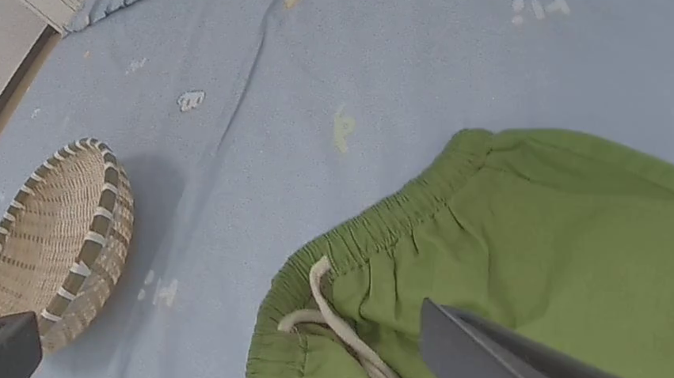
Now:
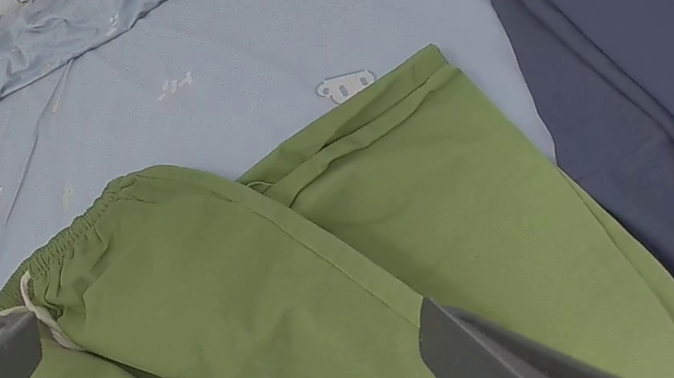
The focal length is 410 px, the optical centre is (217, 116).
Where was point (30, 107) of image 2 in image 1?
out of view
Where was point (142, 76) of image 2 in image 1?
out of view
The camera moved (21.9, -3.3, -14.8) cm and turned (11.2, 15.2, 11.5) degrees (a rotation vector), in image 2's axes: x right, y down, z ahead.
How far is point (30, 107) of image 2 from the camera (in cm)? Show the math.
Same point in image 1: out of view, so can't triangulate
Depth by eye ≈ 77.6 cm
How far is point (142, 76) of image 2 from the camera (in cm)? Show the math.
Same point in image 1: out of view, so can't triangulate
Depth by eye ≈ 57.1 cm
